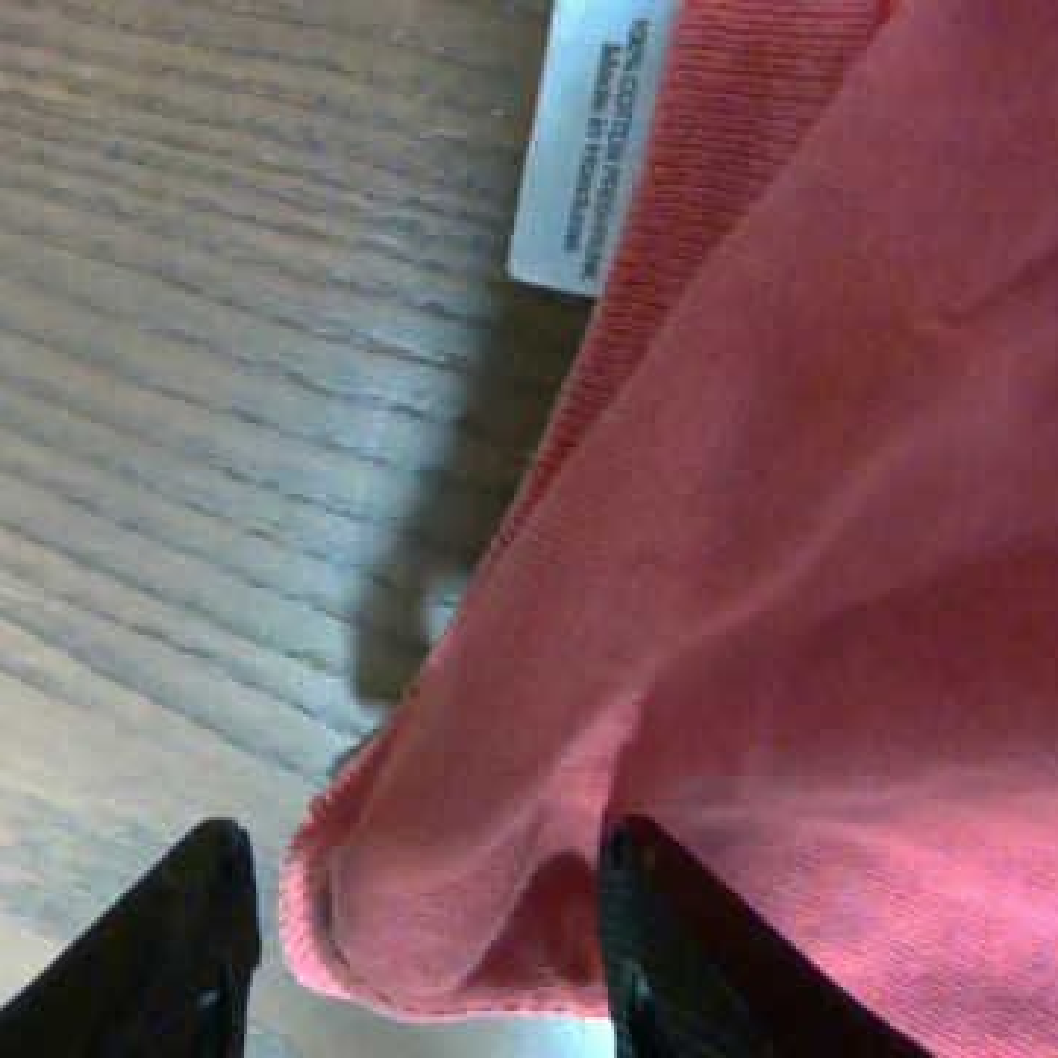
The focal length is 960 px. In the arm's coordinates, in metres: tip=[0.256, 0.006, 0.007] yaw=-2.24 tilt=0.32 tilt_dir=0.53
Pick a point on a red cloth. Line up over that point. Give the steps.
Red cloth: pixel (906, 618)
Spot straight below the gripper: (435, 831)
Error right in the image ~ 0.043 m
Error up in the image ~ 0.026 m
Image right, in the arm's axes = (cos(yaw), sin(yaw)) = (cos(-2.24), sin(-2.24)) = (-0.620, -0.784)
Image up, in the arm's axes = (-sin(yaw), cos(yaw)) = (0.784, -0.620)
Move = error right * image right + error up * image up = 0.043 * (-0.620, -0.784) + 0.026 * (0.784, -0.620) = (-0.006, -0.050) m
Target = tip + move = (0.256, 0.006) + (-0.006, -0.050) = (0.250, -0.044) m
Length of the move = sqrt((-0.006)**2 + (-0.050)**2) = 0.050 m
Already lined up (within 0.02 m)? 0.050 >= 0.02, so no
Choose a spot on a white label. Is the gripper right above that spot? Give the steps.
White label: pixel (606, 48)
Spot straight below the gripper: (435, 831)
Error right in the image ~ 0.012 m
Error up in the image ~ 0.076 m
Image right, in the arm's axes = (cos(yaw), sin(yaw)) = (cos(-2.24), sin(-2.24)) = (-0.620, -0.784)
Image up, in the arm's axes = (-sin(yaw), cos(yaw)) = (0.784, -0.620)
Move = error right * image right + error up * image up = 0.012 * (-0.620, -0.784) + 0.076 * (0.784, -0.620) = (0.052, -0.057) m
Target = tip + move = (0.256, 0.006) + (0.052, -0.057) = (0.308, -0.051) m
Length of the move = sqrt(0.052**2 + (-0.057)**2) = 0.077 m
Lined up (within 0.02 m)? 0.077 >= 0.02, so no
